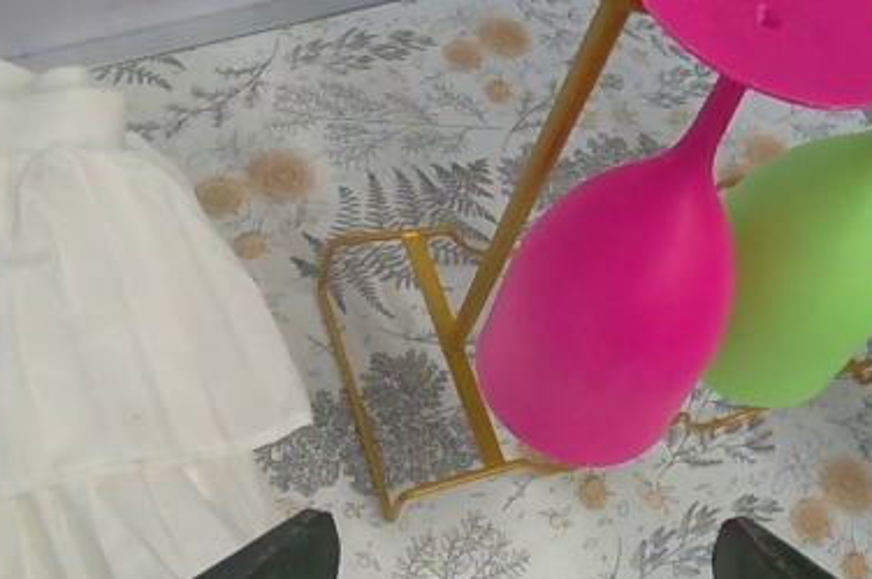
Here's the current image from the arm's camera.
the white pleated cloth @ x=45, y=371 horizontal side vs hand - Left.
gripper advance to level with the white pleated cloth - 20.6 centimetres.
